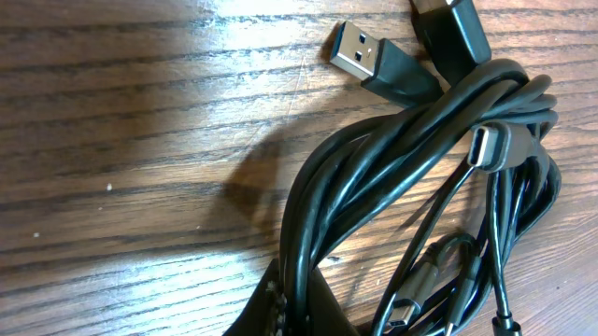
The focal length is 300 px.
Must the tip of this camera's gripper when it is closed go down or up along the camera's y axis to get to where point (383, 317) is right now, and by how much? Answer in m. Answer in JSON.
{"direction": "down", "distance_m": 0.028}

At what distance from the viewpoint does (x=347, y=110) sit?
99 mm

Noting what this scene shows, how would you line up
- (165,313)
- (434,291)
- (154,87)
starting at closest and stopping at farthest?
1. (154,87)
2. (165,313)
3. (434,291)

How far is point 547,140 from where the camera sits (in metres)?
0.160

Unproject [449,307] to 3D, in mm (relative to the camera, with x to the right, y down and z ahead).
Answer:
(71, 66, 143)

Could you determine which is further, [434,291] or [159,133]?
[434,291]

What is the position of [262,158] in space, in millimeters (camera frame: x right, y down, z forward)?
(-11, -3, 92)

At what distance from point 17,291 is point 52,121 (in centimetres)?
4.6

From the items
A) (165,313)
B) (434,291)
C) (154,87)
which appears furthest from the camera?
(434,291)

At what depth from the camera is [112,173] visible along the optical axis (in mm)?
75

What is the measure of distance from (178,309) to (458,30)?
12.4 centimetres

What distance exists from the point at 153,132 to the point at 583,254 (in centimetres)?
33.7

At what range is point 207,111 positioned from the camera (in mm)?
80

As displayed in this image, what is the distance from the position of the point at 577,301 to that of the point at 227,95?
0.391 m

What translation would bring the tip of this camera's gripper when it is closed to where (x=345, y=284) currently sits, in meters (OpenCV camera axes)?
(0.020, 0.016, 0.035)

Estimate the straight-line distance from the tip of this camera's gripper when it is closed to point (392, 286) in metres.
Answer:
0.052

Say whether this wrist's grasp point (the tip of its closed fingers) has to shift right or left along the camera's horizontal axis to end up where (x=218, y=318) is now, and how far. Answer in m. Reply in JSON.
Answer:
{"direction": "left", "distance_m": 0.028}

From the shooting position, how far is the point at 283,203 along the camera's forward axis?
0.330 feet

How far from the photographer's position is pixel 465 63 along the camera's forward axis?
0.097 meters

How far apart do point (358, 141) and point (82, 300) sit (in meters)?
0.090

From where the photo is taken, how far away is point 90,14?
63mm

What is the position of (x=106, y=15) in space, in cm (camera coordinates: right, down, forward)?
(-4.1, -3.3, 6.4)

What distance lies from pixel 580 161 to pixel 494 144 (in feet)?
0.507

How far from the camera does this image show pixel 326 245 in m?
0.085

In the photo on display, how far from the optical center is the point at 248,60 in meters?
0.079

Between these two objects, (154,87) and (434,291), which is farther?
(434,291)
